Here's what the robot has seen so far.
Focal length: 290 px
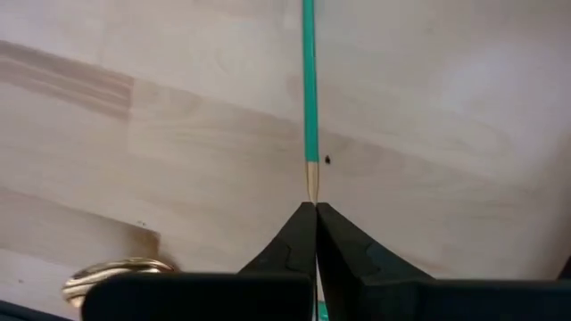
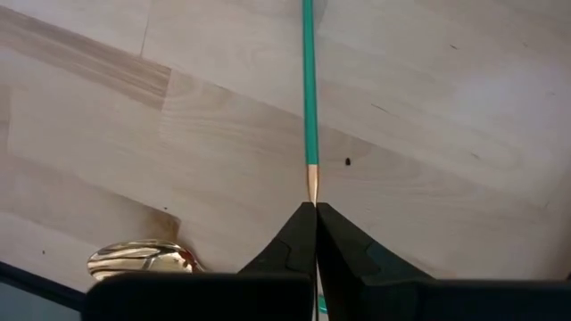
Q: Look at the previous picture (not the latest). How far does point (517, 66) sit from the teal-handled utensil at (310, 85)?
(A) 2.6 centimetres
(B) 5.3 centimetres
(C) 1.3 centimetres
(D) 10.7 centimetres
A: D
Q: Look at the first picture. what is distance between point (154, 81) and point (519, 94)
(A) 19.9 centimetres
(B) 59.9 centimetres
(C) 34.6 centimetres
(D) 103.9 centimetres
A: A
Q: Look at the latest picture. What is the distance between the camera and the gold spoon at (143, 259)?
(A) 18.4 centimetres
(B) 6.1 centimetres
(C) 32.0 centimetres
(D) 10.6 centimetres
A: A
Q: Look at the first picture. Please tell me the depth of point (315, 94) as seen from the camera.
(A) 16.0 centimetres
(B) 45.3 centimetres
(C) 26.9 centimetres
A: A
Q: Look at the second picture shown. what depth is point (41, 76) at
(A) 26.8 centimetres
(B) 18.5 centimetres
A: B
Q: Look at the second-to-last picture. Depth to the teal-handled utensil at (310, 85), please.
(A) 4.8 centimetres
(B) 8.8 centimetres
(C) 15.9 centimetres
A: C
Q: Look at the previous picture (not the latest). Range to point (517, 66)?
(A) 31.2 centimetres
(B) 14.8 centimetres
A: B
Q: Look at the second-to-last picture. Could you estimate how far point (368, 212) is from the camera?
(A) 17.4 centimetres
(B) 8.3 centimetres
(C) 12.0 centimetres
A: A
